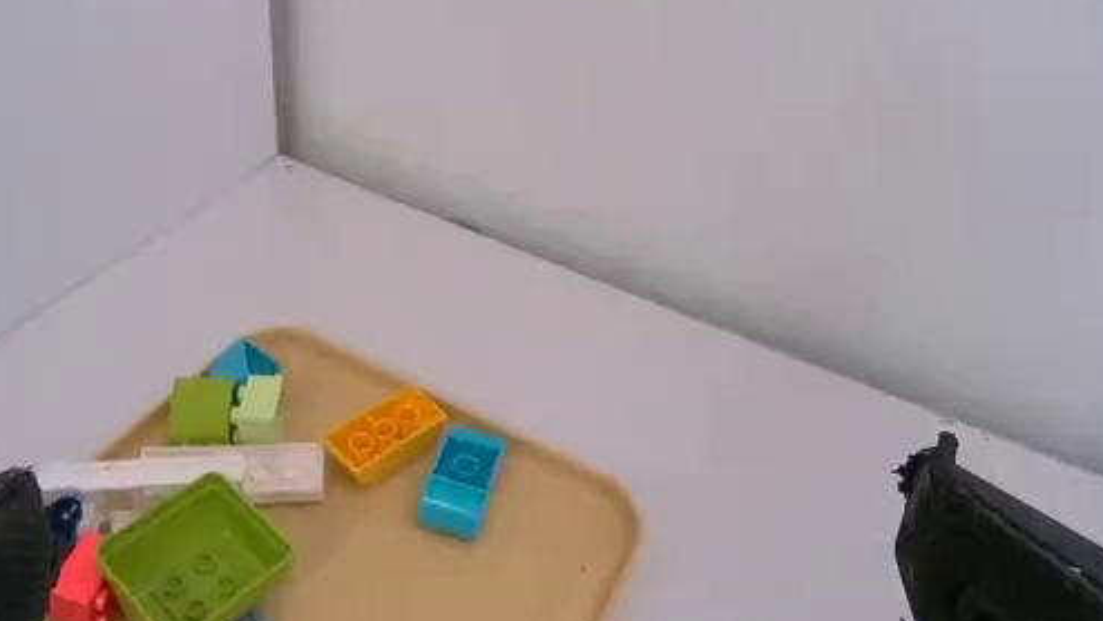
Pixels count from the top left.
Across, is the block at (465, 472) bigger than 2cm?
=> yes
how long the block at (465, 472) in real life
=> approx. 5.7cm
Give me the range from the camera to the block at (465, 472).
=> approx. 45.9cm
